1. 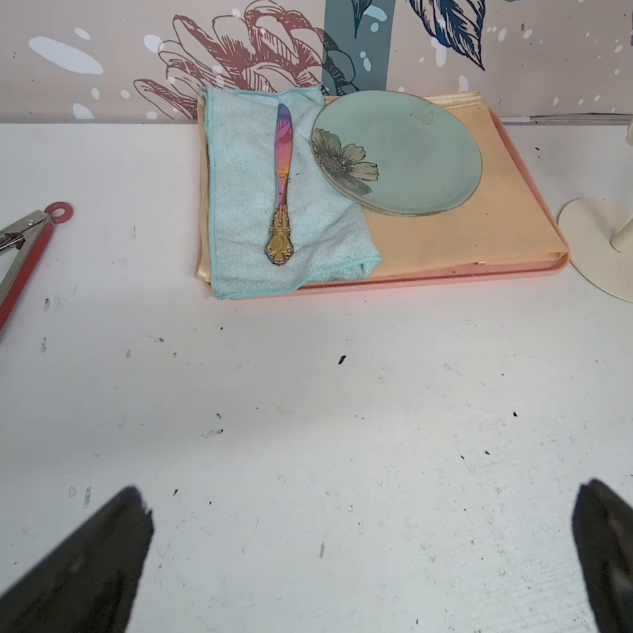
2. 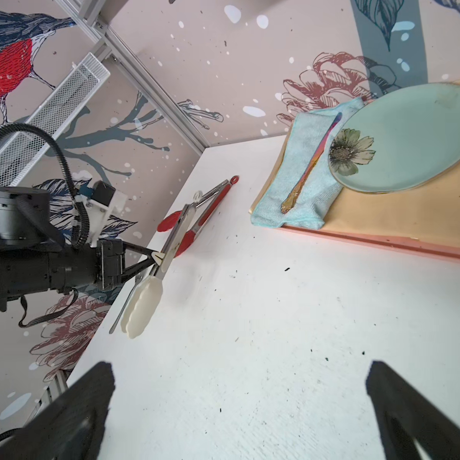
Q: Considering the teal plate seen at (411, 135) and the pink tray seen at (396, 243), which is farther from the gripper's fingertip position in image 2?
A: the teal plate
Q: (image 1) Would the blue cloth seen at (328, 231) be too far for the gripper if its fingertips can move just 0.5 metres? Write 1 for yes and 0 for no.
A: 0
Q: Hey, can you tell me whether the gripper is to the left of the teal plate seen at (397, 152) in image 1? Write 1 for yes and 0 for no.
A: 1
